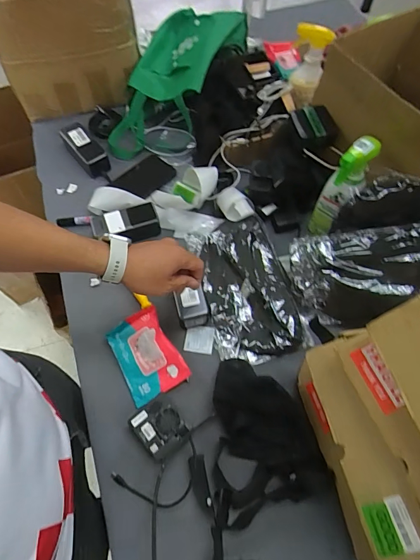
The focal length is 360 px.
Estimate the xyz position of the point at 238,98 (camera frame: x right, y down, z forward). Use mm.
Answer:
(63, -398, 786)

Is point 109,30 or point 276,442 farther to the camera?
point 109,30

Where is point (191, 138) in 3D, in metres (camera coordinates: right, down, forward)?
(-0.044, -0.337, 0.851)

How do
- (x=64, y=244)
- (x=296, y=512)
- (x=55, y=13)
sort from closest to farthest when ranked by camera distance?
(x=64, y=244) → (x=296, y=512) → (x=55, y=13)

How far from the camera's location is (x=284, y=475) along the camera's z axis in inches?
20.40

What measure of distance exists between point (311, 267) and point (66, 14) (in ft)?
2.216

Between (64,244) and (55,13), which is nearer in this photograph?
(64,244)

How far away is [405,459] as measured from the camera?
371 mm

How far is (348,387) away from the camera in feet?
1.492

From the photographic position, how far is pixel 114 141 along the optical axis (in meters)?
0.841

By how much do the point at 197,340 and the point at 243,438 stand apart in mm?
178

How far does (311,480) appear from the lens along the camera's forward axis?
50.8 cm

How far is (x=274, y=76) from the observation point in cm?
83.8

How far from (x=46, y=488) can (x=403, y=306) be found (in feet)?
1.233

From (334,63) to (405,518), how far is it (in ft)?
2.156

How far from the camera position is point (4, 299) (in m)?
1.435

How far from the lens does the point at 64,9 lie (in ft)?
2.253

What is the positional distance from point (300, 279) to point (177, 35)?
2.360 feet

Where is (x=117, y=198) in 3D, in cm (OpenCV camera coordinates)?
(-18.6, -16.5, 72.0)

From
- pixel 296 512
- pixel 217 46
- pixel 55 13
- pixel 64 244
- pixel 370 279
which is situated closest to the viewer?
pixel 64 244

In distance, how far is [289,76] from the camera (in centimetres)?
85.7

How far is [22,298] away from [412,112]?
53.78 inches

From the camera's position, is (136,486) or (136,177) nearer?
(136,486)
